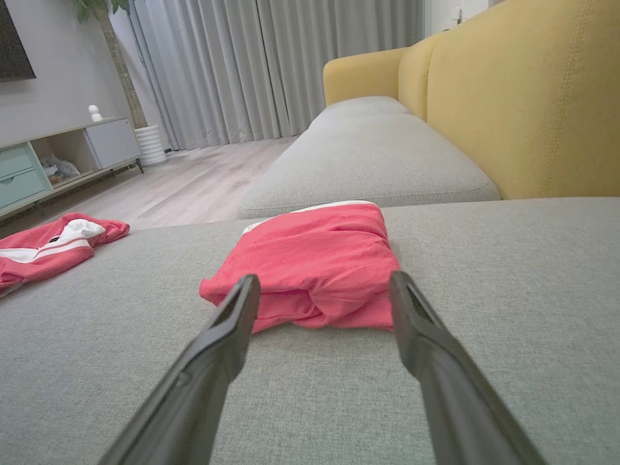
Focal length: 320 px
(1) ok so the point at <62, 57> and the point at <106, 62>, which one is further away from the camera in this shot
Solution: the point at <106, 62>
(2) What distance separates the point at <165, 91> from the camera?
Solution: roughly 13 feet
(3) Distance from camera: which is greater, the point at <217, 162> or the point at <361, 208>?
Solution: the point at <217, 162>
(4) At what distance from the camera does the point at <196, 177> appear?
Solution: roughly 9 feet
